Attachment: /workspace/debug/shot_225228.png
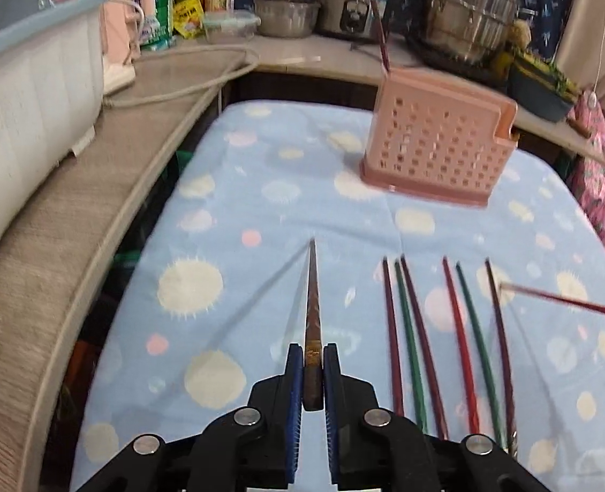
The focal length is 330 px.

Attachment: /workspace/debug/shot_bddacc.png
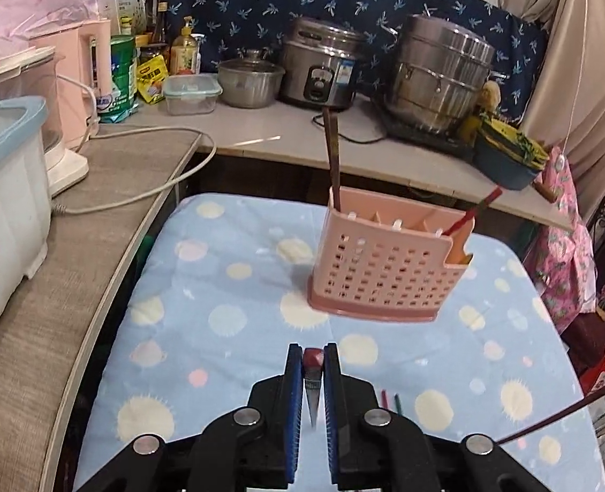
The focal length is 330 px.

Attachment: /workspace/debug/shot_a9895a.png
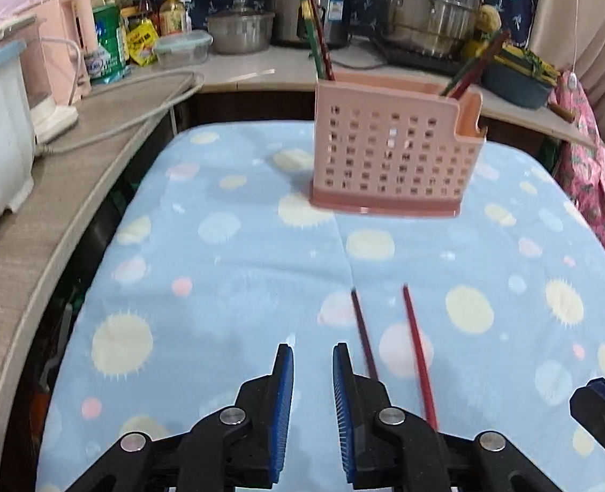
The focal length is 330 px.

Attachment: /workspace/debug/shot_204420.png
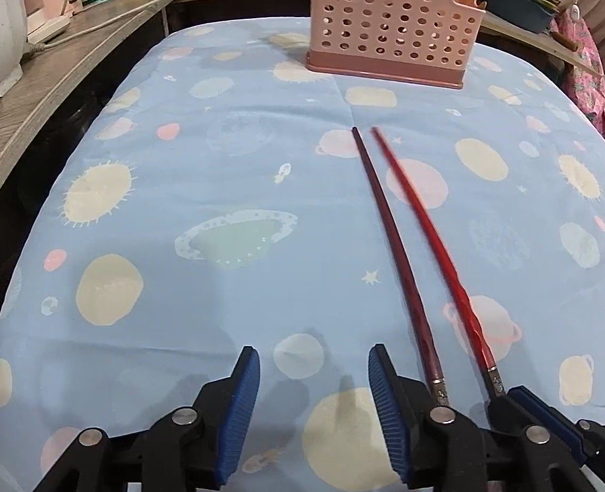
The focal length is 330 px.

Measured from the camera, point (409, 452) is 6.5 cm away.
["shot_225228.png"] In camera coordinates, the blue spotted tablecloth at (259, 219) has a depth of 34.9 cm.
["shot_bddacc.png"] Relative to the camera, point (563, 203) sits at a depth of 87.4 cm.
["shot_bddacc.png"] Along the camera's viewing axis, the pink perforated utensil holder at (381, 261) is 35.8 cm out.
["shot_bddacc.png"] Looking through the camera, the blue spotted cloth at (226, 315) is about 38.6 cm away.
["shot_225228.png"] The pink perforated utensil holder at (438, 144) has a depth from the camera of 35.3 cm.
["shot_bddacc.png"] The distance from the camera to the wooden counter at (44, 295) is 27.7 cm.
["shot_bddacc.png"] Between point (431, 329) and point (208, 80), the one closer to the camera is point (431, 329).
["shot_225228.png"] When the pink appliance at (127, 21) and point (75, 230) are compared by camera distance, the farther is the pink appliance at (127, 21).
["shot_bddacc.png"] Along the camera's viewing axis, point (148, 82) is 79.2 cm out.
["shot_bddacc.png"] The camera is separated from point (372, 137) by 82.6 cm.
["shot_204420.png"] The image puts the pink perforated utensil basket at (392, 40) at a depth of 28.6 cm.
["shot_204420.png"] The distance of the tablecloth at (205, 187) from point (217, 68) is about 19.7 cm.
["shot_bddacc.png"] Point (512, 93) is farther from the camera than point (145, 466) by 89.8 cm.
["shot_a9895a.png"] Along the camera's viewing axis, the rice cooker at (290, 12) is 73.3 cm out.
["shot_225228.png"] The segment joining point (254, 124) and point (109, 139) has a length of 23.0 cm.
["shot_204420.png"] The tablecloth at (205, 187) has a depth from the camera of 21.8 cm.
